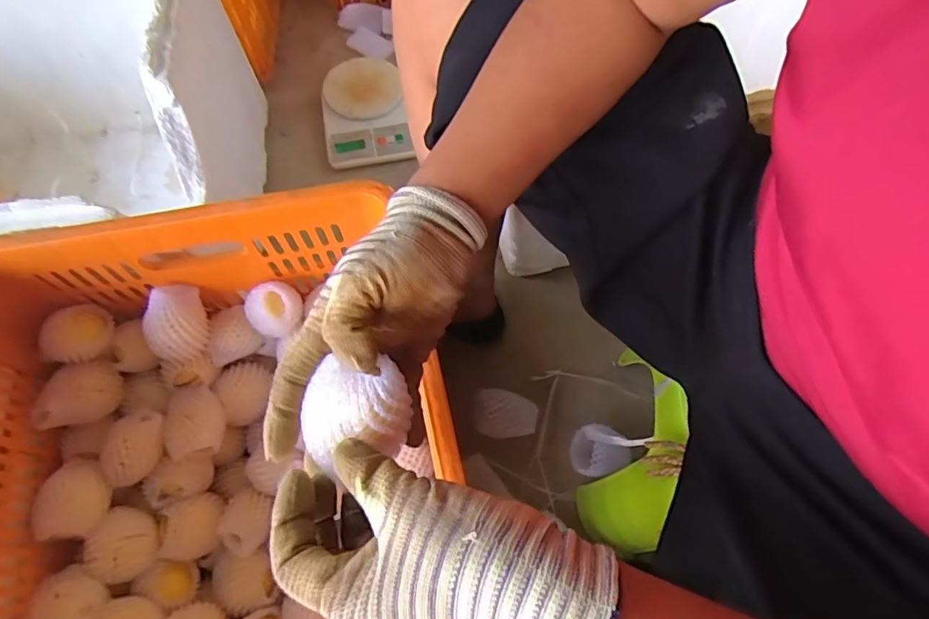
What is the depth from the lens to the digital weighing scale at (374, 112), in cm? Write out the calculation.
Opposite edges: (356, 57), (372, 164)
Physical span across the line of sight ≈ 18.6 cm
Span in pixels = √((372 − 356)² + (164 − 57)²) = 108 px
Focal length ≈ 510 px
Depth = focal length × physical span / span in pixels = 510 × 18.6 / 108 = 87.8 cm
